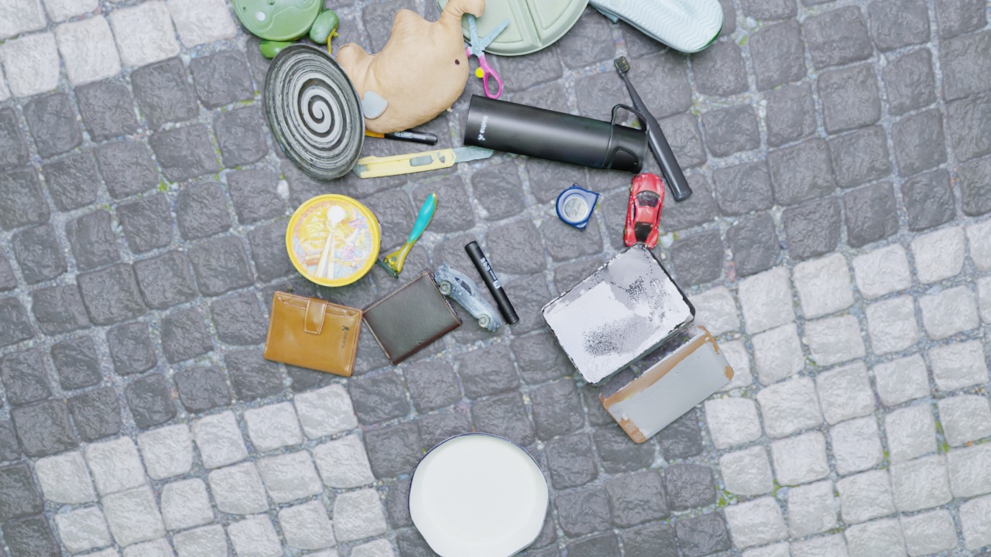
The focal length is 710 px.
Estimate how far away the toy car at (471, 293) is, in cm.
100.1
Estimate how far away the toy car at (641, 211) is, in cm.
99.3
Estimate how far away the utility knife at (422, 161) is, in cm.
99.5
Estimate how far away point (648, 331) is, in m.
0.916
